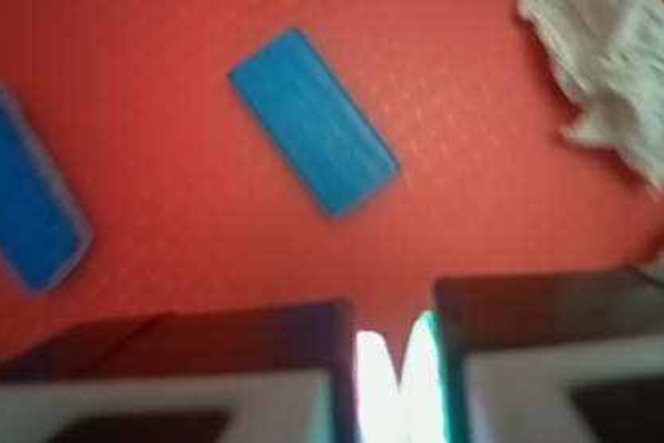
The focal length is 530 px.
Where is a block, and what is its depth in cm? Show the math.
Position in the image: (312, 123)
Opposite edges: (261, 50), (368, 196)
Size in pixels = sqrt((368 - 261)^2 + (196 - 50)^2) = 181 px
Physical size: about 6.1 cm
Distance = focal length * physical size / size in pixels = 530 * 6.1 / 181 = 17.9 cm
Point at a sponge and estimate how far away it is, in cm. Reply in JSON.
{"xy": [11, 185], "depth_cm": 16.6}
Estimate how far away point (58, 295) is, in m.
0.180
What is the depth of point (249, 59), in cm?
17.5
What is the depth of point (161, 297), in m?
0.182
